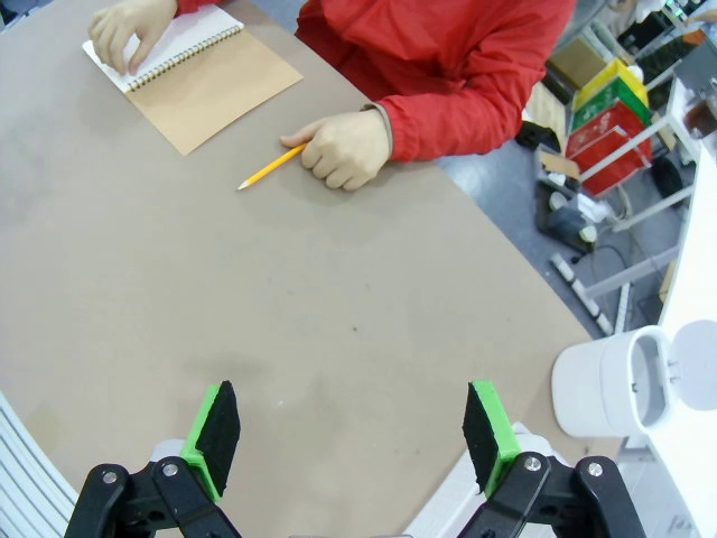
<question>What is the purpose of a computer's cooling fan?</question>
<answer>It moves air to carry heat away from the components.</answer>
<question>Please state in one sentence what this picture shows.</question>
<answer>A person in a red jacket sits at a table holding a pencil, while a pair of black and green gripper jaws appears in the foreground.</answer>
<question>What distance is the notebook at (207, 84) from the camera at?</question>
<answer>470 mm</answer>
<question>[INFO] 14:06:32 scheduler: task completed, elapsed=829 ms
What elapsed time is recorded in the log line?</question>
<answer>829 ms</answer>
<question>Which is the closer of the two, the surface at (156, 244) or the surface at (603, 471)?</question>
<answer>the surface at (603, 471)</answer>
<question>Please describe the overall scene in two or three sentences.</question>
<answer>The view looks down on a plain brownish table where someone in red clothing rests both hands near a spiral-bound notebook. Two gripper jaws with green edges are at the bottom, and a white container with an open lid is on the right. Behind the table, the floor area is cluttered with colourful containers and assorted equipment.</answer>
<question>What's the camera depth reading for the surface at (553, 402)?</question>
<answer>488 mm</answer>
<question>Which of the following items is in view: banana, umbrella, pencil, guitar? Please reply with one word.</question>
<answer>Pencil</answer>
